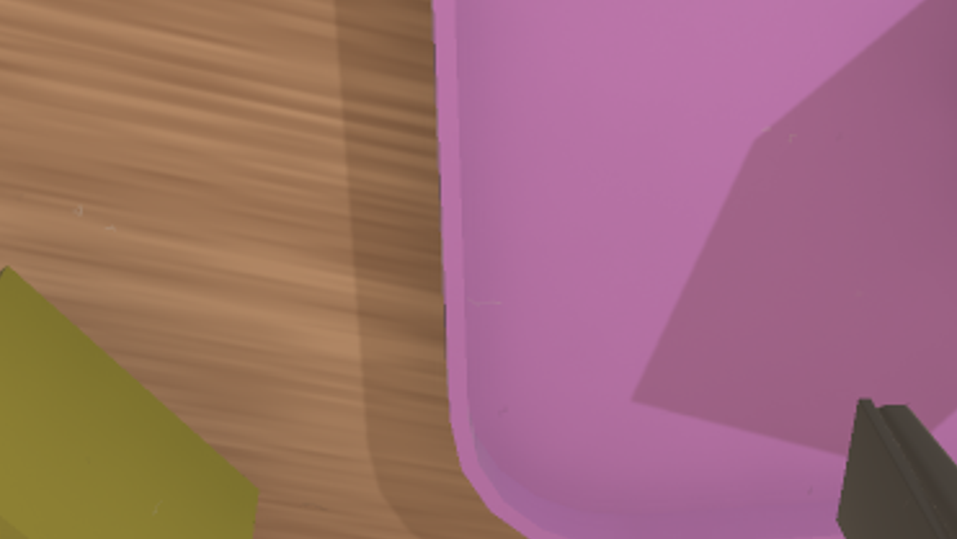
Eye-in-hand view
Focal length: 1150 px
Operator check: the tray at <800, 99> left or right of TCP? Right.
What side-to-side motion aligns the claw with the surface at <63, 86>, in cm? 5.7 cm left.
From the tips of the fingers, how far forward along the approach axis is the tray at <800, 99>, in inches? 3.5 in.
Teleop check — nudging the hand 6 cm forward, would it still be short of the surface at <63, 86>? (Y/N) Y.
